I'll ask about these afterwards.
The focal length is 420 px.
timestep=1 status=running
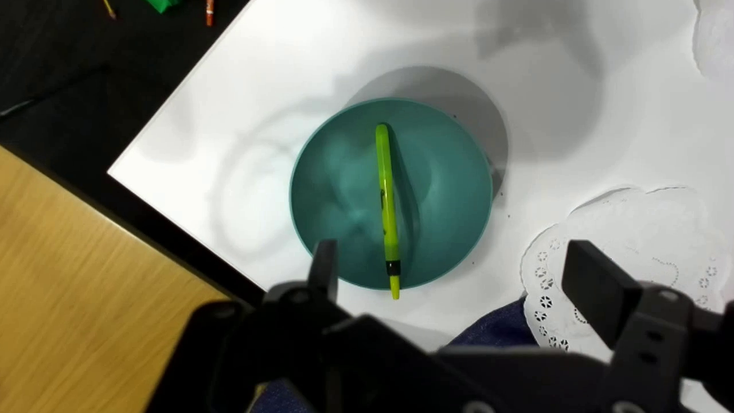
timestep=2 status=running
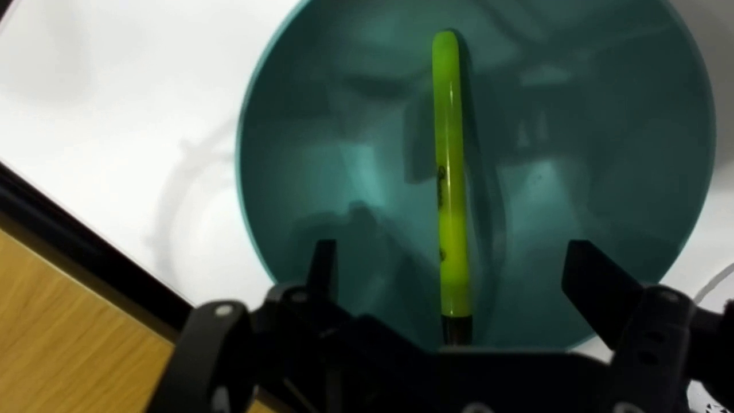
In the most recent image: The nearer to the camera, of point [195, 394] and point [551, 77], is point [195, 394].
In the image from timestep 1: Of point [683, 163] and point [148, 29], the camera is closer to point [683, 163].
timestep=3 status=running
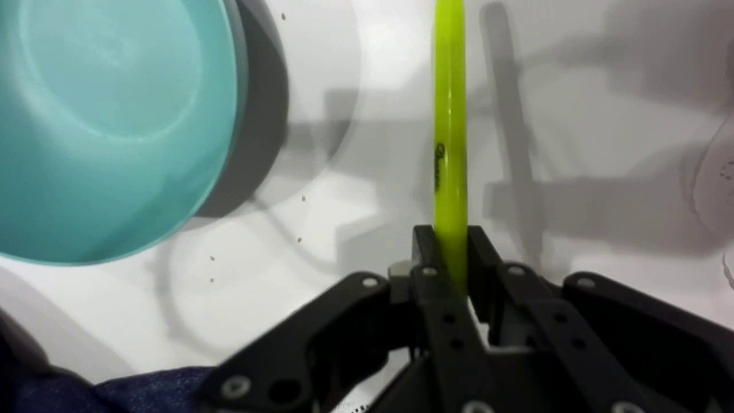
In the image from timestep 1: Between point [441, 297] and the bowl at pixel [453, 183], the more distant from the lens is point [441, 297].
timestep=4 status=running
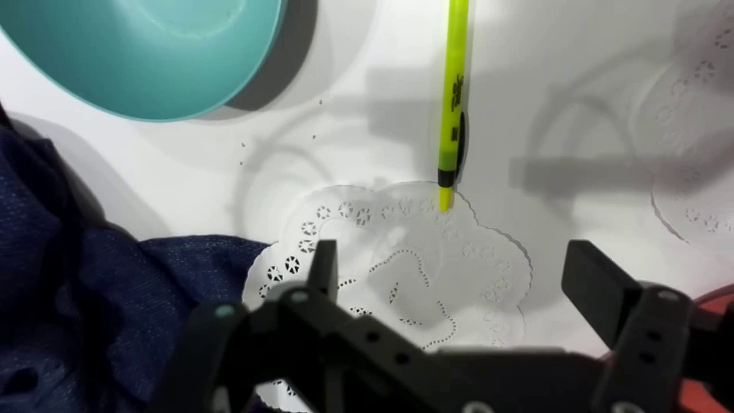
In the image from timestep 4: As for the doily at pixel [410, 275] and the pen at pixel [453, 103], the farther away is the doily.
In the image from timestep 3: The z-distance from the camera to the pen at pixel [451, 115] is 15.4 cm.
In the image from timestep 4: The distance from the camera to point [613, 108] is 28.6 cm.
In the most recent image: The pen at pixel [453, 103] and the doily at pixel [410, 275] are 14.7 cm apart.
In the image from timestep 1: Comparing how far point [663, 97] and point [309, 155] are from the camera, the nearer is point [309, 155].
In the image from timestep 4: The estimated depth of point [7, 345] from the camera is 29.5 cm.
